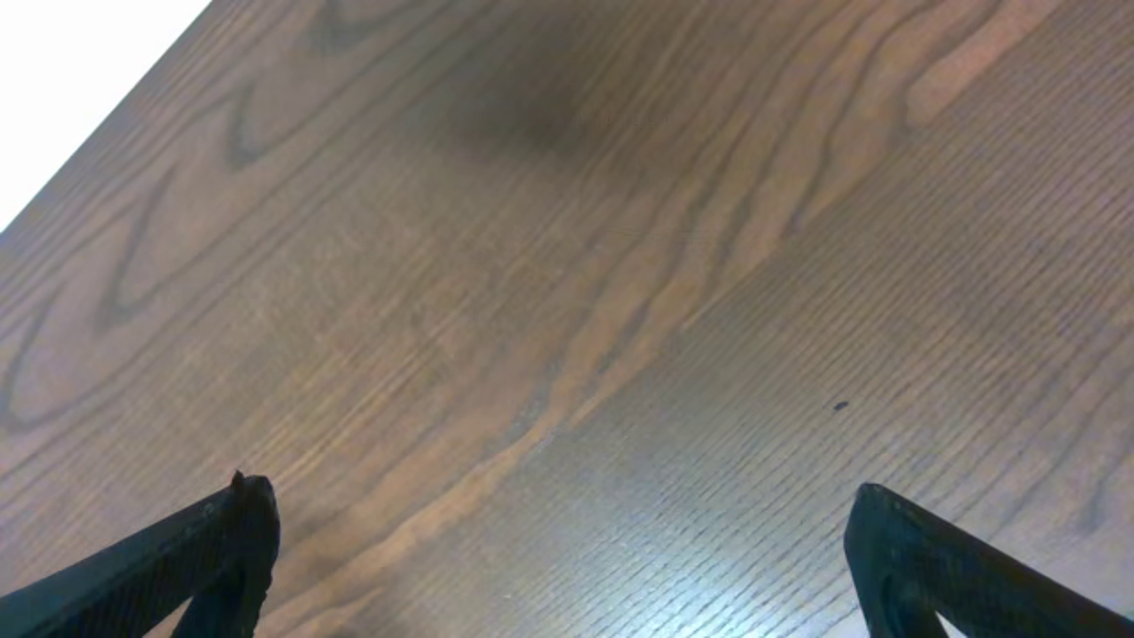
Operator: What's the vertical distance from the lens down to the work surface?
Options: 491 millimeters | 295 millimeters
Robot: 295 millimeters
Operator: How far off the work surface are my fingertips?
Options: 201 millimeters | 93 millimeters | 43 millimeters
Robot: 201 millimeters
